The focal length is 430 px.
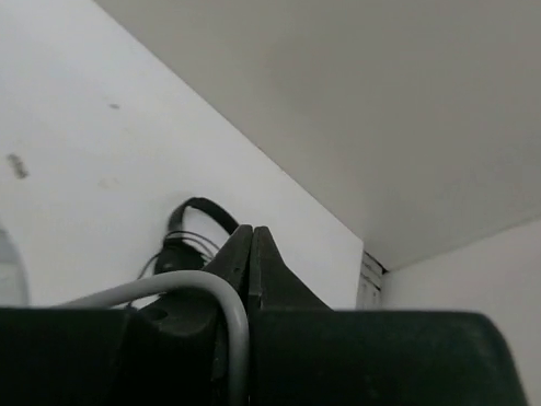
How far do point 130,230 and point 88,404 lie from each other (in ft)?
1.757

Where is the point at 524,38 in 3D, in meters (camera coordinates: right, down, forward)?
(0.315, -0.204, 0.519)

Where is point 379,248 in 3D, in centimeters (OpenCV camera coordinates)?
(22.0, 9.2, 87.4)

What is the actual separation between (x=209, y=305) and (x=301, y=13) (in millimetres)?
569

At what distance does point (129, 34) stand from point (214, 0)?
0.167 m

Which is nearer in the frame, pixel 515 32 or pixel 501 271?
pixel 515 32

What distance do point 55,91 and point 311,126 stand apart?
383 mm

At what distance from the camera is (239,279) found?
97 mm

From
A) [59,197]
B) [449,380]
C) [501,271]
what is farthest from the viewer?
[501,271]

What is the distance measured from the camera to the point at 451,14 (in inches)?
20.61

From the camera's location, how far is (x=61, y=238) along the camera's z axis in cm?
47.9

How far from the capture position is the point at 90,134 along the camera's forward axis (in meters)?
0.555

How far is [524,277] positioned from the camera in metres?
0.667

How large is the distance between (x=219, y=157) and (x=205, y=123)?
0.208 feet

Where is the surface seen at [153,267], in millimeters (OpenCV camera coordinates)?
(-144, 79, 534)

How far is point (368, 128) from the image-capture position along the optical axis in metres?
0.677

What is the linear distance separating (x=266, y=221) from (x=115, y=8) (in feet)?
1.354

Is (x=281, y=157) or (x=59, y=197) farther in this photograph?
(x=281, y=157)

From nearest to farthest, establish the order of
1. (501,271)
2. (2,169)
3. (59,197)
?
(2,169), (59,197), (501,271)

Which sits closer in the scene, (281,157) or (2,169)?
(2,169)

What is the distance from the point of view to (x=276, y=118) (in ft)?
2.345

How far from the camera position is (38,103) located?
524 millimetres

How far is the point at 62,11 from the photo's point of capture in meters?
0.602
